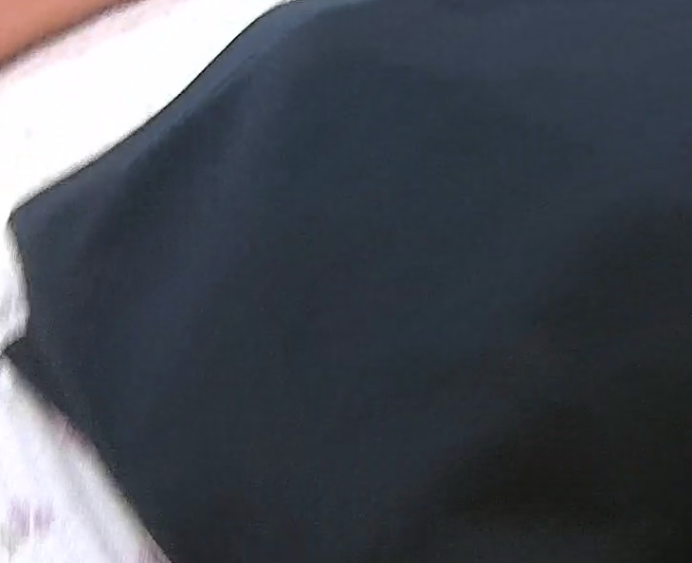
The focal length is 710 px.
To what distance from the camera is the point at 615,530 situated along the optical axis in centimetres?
12.4

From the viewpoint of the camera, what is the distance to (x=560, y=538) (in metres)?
0.12

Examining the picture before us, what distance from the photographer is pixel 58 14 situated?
64.7 cm

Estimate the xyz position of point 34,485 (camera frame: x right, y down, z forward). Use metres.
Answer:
(-0.115, 0.067, 0.230)

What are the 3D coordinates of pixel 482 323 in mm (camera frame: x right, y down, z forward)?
(29, 9, 150)

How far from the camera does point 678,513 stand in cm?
12.5

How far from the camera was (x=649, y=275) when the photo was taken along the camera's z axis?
159 millimetres

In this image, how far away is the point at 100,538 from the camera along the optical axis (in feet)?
0.67

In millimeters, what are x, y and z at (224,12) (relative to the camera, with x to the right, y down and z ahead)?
(-112, -240, 590)

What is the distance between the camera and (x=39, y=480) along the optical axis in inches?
9.10

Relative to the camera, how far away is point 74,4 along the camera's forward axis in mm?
652

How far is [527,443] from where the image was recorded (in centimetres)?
13.3
